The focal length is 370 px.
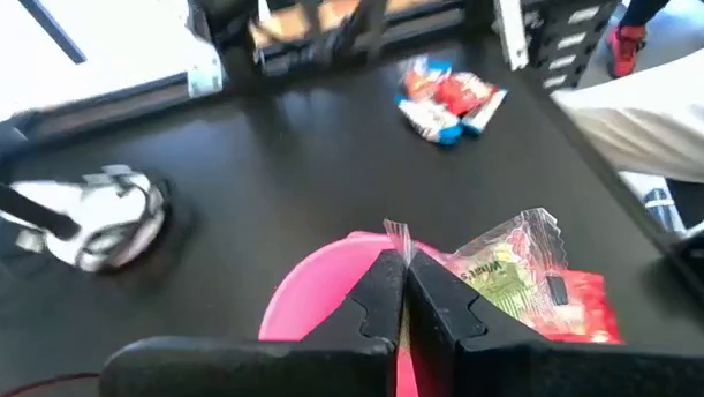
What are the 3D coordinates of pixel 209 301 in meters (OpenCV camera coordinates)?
(-0.147, 0.106, 0.382)

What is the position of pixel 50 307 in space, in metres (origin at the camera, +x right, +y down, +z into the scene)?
(-0.326, 0.117, 0.398)

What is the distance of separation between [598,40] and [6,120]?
0.952 metres

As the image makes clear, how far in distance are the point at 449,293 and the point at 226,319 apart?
34.4 cm

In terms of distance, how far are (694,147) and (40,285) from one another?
96.5cm

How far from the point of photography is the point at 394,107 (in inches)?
19.56

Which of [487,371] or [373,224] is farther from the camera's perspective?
[373,224]

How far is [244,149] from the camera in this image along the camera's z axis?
0.488 meters

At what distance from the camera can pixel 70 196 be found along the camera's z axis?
0.409 meters

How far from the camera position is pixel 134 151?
507 millimetres

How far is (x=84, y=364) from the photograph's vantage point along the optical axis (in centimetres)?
36.1

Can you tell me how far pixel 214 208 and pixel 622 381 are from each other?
45.1cm

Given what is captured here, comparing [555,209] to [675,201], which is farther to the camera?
[675,201]

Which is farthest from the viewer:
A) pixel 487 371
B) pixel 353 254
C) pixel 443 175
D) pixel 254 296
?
pixel 443 175

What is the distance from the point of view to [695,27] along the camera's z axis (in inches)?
65.66

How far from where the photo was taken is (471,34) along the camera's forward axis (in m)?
0.559

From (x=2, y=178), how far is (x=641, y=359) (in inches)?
26.87

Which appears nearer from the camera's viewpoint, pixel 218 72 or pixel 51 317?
pixel 51 317

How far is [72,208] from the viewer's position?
40.6 cm

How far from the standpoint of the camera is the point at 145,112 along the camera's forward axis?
0.530m

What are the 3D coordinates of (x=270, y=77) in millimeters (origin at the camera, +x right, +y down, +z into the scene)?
(-118, -174, 542)

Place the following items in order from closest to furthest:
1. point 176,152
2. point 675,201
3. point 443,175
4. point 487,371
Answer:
point 487,371 → point 443,175 → point 176,152 → point 675,201

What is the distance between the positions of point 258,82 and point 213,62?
0.081 m
